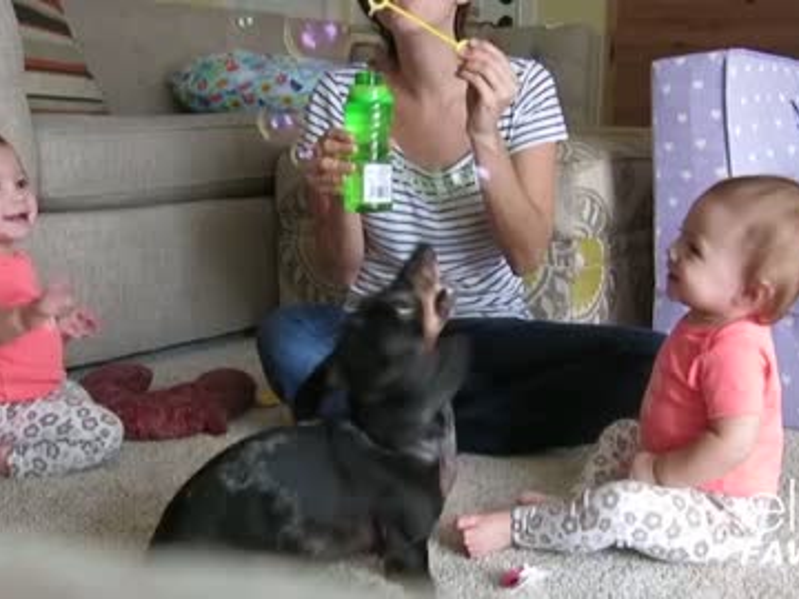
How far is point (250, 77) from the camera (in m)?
2.229
